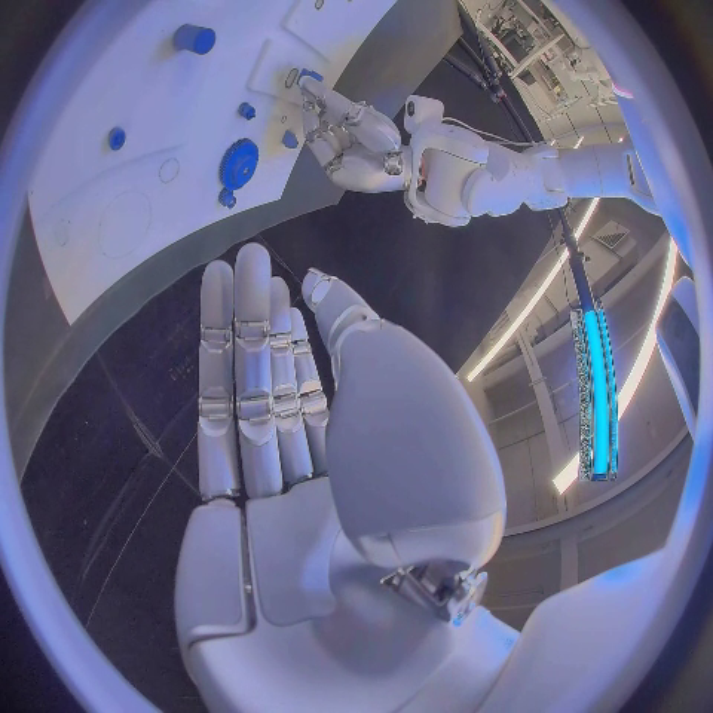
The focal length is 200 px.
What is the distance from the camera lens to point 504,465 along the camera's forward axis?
2.057m

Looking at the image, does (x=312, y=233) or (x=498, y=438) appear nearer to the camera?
(x=312, y=233)

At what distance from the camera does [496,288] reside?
100.3cm

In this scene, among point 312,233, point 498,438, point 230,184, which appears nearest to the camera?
point 230,184

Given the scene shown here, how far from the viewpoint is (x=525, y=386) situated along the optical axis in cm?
212.1

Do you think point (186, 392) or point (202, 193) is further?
point (186, 392)

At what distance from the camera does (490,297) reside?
1027 mm

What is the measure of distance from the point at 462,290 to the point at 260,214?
3.521ft

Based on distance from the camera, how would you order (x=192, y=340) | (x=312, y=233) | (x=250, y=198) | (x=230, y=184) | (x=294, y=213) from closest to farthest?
(x=230, y=184), (x=250, y=198), (x=294, y=213), (x=192, y=340), (x=312, y=233)

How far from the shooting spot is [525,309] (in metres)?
1.679

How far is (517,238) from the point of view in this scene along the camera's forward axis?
87.7 cm

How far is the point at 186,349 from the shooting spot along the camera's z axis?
0.572 metres

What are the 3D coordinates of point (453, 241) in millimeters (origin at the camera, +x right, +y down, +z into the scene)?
(551, -489, 916)

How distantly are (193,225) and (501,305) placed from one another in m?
1.439

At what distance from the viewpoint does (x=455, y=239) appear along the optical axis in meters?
0.912

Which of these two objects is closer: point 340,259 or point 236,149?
point 236,149

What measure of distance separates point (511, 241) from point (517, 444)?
231.4cm

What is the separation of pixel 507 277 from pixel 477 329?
0.330 m

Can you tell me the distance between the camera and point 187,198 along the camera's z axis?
0.166 metres

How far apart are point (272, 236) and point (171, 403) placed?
2.426ft

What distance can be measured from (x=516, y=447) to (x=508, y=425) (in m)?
0.273

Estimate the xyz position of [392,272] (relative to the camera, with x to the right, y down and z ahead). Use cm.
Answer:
(22.3, -34.8, 99.3)

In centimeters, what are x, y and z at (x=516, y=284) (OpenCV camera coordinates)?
(105.0, -36.4, 98.1)
